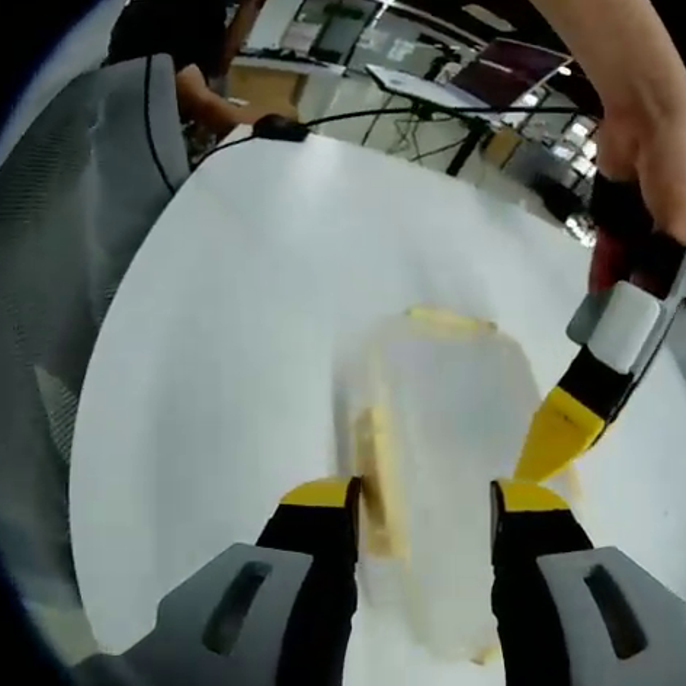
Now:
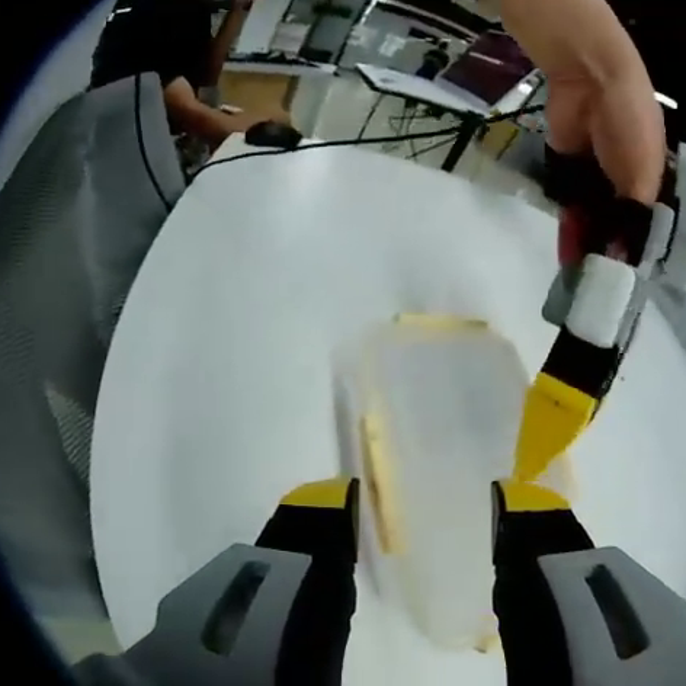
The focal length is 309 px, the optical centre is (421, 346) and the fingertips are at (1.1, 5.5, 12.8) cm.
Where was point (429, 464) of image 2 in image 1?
[431, 465]
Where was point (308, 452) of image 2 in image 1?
[305, 451]
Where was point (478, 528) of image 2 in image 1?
[478, 531]
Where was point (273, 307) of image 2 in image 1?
[275, 297]
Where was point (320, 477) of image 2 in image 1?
[319, 476]
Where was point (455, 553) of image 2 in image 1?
[455, 558]
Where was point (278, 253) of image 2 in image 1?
[282, 243]
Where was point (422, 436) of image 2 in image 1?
[425, 436]
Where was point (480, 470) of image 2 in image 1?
[482, 473]
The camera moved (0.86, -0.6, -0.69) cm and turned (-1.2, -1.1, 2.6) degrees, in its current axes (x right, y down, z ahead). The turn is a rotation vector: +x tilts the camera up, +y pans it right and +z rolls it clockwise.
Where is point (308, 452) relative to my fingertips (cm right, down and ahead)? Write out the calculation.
In image 1: (305, 451)
Lens distortion: too large to triangulate
Depth: about 17.6 cm
Right of the camera: about -7.1 cm
Down from the camera: about 6.7 cm
Offset = (right, down, depth) - fingertips = (-7.1, 6.7, 17.6) - (1.1, 5.5, 12.8) = (-8.2, 1.2, 4.8) cm
Between the fingers? no
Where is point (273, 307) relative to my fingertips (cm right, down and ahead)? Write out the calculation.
In image 1: (275, 297)
Lens distortion: large, but it has little effect on this depth
Corrected for the turn = (275, 297) rotated by (1.2, 1.1, -2.6) degrees = (280, 297)
Disparity in y = 297 - 307 = -10 px
Pixels from centre = 297 - 346 = -49 px
Depth = (focal length * move down - pixels from centre * move ahead) / disparity = (309 * (-0.6) - (-49) * (-0.69)) / (-10) = (-185.4 - 33.81) / (-10) = -219.21 / (-10) = 21.9 cm
Right of the camera: about -11.5 cm
Down from the camera: about -3.0 cm
Offset = (right, down, depth) - fingertips = (-11.5, -3.0, 21.9) - (1.1, 5.5, 12.8) = (-12.6, -8.5, 9.1) cm
Between the fingers? no
